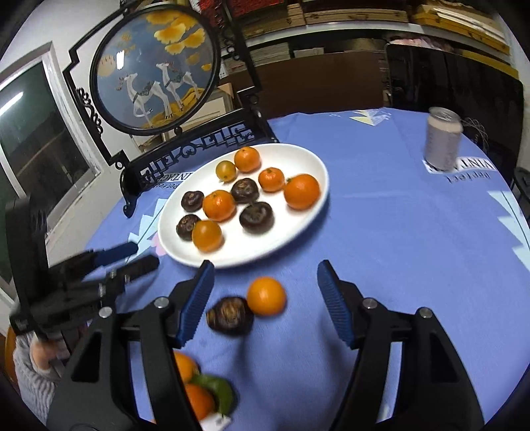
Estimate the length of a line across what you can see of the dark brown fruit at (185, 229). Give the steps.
True size ≈ 3.8 cm
Edge pixels: (181, 239), (192, 214)
Apparent size = √((192 − 181)² + (239 − 214)²) = 27 px
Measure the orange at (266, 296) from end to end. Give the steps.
True size ≈ 3.5 cm
Edge pixels: (246, 296), (286, 296)
Apparent size = 286 − 246 = 40 px
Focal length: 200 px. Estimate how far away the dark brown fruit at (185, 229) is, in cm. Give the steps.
Distance = focal length × true size ÷ apparent size = 200 × 3.8 ÷ 27 = 28.1 cm
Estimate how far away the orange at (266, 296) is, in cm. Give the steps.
Distance = focal length × true size ÷ apparent size = 200 × 3.5 ÷ 40 = 17.5 cm
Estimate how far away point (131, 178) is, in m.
0.42
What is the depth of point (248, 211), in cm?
24.4
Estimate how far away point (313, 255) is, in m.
0.21
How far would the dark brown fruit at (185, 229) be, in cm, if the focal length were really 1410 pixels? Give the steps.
Distance = focal length × true size ÷ apparent size = 1410 × 3.8 ÷ 27 = 198.4 cm
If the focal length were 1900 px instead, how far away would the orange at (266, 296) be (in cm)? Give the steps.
Distance = focal length × true size ÷ apparent size = 1900 × 3.5 ÷ 40 = 166.2 cm
